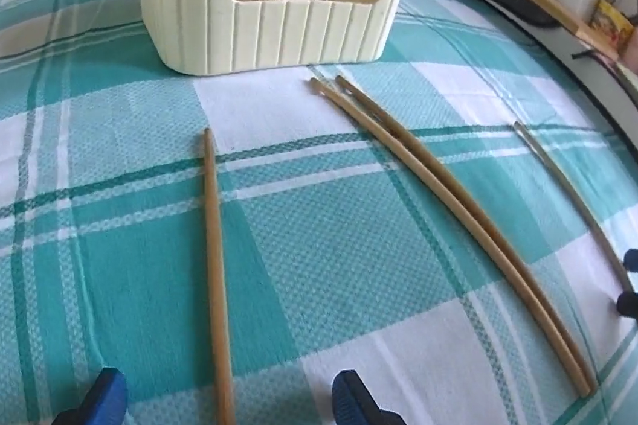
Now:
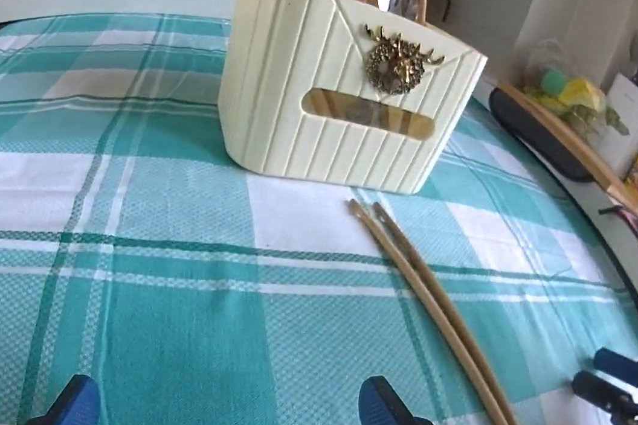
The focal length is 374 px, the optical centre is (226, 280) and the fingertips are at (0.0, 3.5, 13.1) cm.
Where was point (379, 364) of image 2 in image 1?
[384, 248]
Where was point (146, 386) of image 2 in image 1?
[143, 336]
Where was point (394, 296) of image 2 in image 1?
[382, 171]
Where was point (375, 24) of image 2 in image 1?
out of view
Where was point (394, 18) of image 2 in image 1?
out of view
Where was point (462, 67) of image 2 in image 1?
out of view
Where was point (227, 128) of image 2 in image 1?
[157, 38]
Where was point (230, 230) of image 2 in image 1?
[188, 143]
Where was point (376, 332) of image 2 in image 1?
[372, 214]
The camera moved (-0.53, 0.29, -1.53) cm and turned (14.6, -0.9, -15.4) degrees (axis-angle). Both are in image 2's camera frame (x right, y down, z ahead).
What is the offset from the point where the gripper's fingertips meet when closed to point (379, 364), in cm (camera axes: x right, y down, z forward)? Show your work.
Same point in image 1: (384, 248)
Lens distortion: too large to triangulate
Depth: about 15.8 cm
Right of the camera: about 7.0 cm
Down from the camera: about 3.9 cm
Offset = (right, down, depth) - fingertips = (7.0, 3.9, 15.8) - (0.0, 3.5, 13.1) = (7.0, 0.4, 2.7) cm
Between the fingers? no
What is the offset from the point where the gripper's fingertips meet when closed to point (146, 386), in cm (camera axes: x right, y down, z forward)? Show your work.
Same point in image 1: (143, 336)
Lens distortion: small
Without the rotation = (143, 336) rotated by (-14.6, 0.9, 15.4) degrees = (118, 412)
Shift in x = 118 - 146 = -28 px
Pixels from centre = 118 - 226 = -108 px
Depth = (focal length * move right - pixels from centre * move ahead) / shift = (374 * (-0.53) - (-108) * (-1.53)) / (-28) = (-198.22 - 165.24) / (-28) = -363.46 / (-28) = 13.0 cm
Right of the camera: about -2.9 cm
Down from the camera: about 3.9 cm
Offset = (right, down, depth) - fingertips = (-2.9, 3.9, 13.0) - (0.0, 3.5, 13.1) = (-2.9, 0.4, -0.1) cm
Between the fingers? maybe
